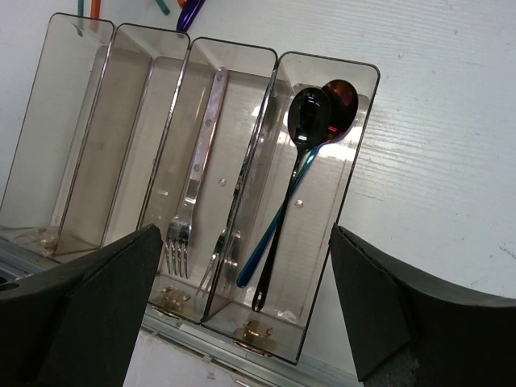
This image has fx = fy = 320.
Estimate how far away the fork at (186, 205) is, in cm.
32.8
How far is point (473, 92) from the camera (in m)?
0.262
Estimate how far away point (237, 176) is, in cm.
31.2
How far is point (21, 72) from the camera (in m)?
0.391
